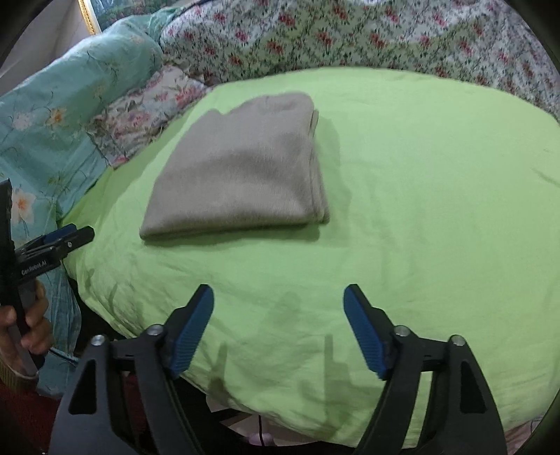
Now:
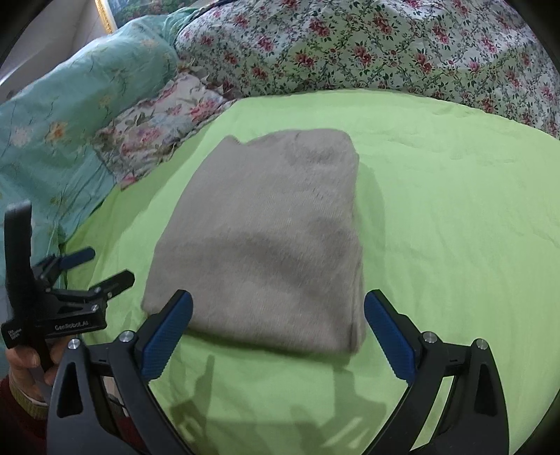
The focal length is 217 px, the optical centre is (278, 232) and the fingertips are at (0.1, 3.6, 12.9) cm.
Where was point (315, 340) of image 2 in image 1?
[285, 209]
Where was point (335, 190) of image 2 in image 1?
[295, 122]
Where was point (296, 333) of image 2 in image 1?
[269, 207]
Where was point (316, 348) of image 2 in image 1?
[286, 215]
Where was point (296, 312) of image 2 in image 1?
[269, 193]
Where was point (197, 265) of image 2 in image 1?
[190, 180]
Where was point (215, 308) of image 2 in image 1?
[205, 204]
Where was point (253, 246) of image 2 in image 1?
[234, 159]
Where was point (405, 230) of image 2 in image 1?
[357, 151]
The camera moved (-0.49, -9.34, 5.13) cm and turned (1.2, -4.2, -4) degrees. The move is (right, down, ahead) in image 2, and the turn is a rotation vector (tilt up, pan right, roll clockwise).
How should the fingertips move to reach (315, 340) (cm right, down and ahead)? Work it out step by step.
In image 1: (285, 209)
Lens distortion: too large to triangulate
Depth ~ 14.0 cm
Right of the camera ~ 2.7 cm
Down from the camera ~ 7.7 cm
From the fingertips = (right, down, depth) - fingertips = (2.7, 7.7, 14.0) - (0.1, 3.6, 12.9) = (2.6, 4.1, 1.1) cm
If I closed now, would that point be between the fingertips? no
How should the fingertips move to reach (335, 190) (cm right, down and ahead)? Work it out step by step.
In image 1: (295, 122)
Lens distortion: too large to triangulate
Depth ~ 20.1 cm
Right of the camera ~ 5.6 cm
Down from the camera ~ -4.0 cm
From the fingertips = (right, down, depth) - fingertips = (5.6, -4.0, 20.1) - (0.1, 3.6, 12.9) = (5.5, -7.6, 7.2) cm
If I closed now, would that point be between the fingertips? no
